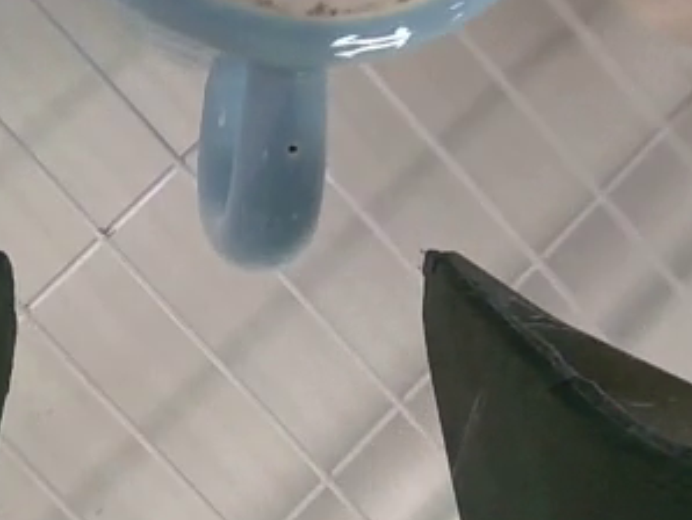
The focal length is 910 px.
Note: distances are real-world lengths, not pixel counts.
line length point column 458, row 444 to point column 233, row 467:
15 cm
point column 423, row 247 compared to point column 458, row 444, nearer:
Point column 458, row 444
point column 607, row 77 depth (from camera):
29 cm
